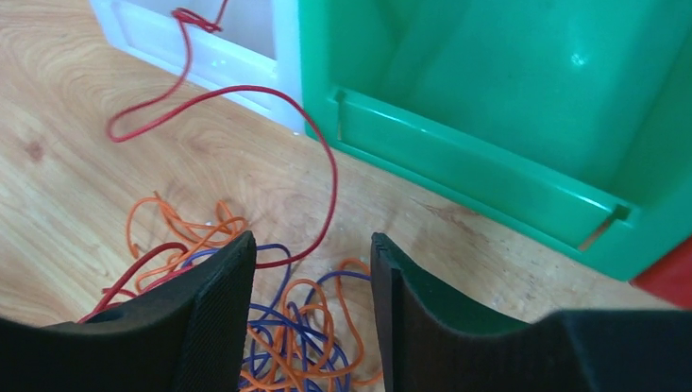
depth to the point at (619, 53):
15.6 cm
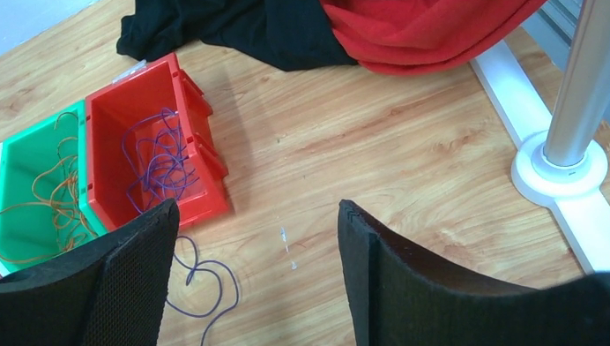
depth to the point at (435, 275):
7.9 cm
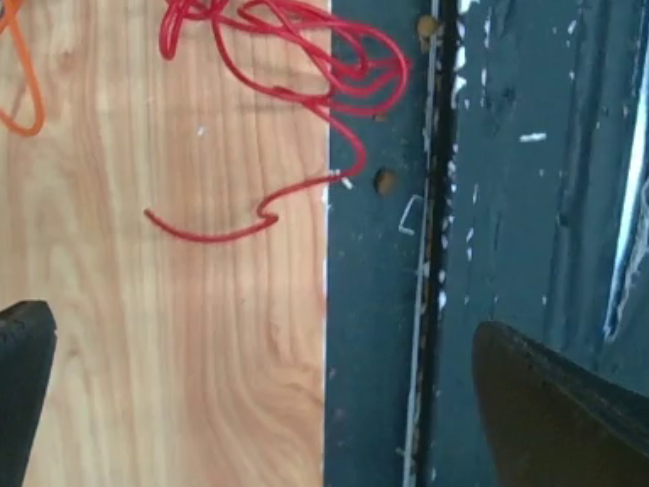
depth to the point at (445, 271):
24.5 cm
